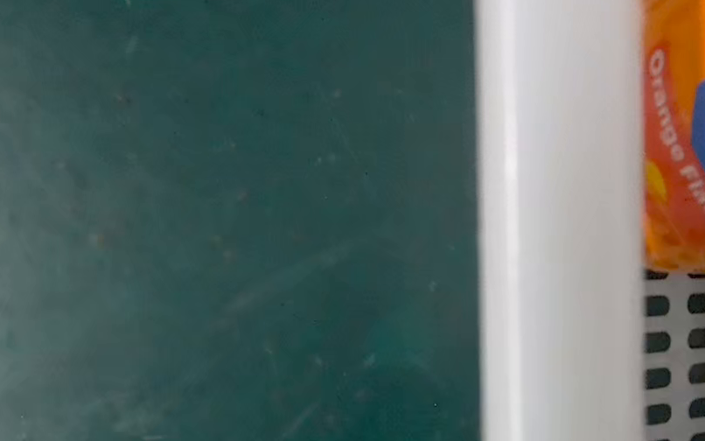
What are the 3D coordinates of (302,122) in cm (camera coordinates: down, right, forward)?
(-2.1, -0.9, 15.4)

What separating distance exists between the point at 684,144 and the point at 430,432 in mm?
93

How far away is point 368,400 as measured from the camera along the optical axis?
0.148 meters

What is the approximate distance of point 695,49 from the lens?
8.2cm

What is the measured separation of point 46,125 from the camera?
15.2 cm

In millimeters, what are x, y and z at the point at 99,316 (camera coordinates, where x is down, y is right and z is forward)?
(20, -50, 148)

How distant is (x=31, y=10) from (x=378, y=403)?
10.4cm

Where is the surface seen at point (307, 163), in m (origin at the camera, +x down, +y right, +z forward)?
(-0.012, -0.009, 0.153)

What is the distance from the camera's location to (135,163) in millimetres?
152

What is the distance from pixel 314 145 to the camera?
154 mm

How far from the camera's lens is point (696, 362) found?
14.8cm

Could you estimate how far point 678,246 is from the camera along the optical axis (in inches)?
4.13

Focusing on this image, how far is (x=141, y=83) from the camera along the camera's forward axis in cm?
15.4

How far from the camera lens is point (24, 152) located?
152 mm

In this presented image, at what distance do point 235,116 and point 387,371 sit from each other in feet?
0.211
